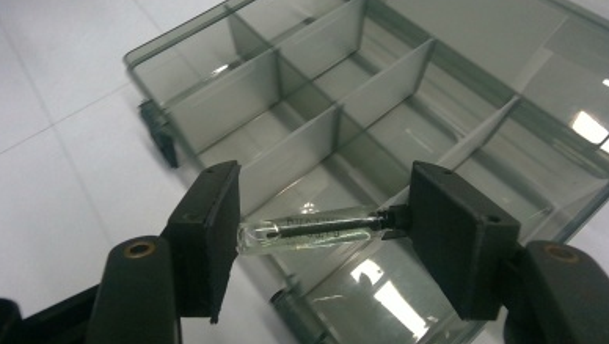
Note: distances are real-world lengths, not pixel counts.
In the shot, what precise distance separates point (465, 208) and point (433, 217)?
11mm

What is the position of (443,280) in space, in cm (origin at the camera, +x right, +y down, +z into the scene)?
(3.1, 2.4, 7.7)

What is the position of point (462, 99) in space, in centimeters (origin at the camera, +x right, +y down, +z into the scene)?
(9.2, -4.2, 20.2)

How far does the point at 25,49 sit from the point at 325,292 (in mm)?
270

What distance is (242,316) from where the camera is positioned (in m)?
0.15

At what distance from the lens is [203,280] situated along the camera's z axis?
67 mm

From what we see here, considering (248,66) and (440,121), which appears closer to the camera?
(248,66)

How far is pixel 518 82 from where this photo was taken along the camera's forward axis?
0.685ft

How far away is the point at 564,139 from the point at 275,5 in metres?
0.20

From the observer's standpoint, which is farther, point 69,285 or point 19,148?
point 19,148

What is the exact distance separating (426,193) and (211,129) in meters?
0.13

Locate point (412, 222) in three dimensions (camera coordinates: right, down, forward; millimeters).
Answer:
(28, 13, 89)

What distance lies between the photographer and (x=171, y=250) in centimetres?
6.6

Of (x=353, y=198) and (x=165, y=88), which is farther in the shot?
(x=165, y=88)

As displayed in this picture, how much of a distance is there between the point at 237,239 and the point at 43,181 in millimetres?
167

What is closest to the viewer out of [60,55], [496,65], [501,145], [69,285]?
[69,285]

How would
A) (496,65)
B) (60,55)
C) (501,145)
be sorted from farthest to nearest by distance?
(60,55), (496,65), (501,145)

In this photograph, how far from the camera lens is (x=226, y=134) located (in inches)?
7.66

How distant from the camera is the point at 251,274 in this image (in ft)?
0.53

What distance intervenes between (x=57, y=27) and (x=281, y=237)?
27.3 cm

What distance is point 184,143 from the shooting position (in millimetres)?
149

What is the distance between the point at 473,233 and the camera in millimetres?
68

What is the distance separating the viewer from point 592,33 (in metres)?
0.22
